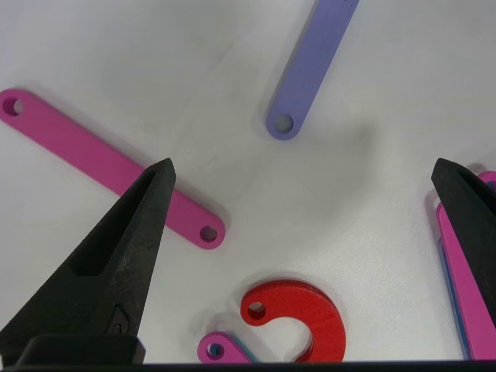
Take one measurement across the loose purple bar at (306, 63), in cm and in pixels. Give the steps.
Real size ~ 2.1 cm
Edges: (289, 56), (326, 73)
Apparent size = sqrt((326 - 289)**2 + (73 - 56)**2) = 41 px
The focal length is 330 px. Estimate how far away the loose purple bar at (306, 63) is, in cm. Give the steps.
Distance = focal length * real size / apparent size = 330 * 2.1 / 41 = 16.9 cm
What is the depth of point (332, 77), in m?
0.17
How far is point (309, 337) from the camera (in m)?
0.19
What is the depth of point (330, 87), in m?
0.17
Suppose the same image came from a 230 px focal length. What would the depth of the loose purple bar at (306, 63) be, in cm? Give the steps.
Distance = focal length * real size / apparent size = 230 * 2.1 / 41 = 11.8 cm
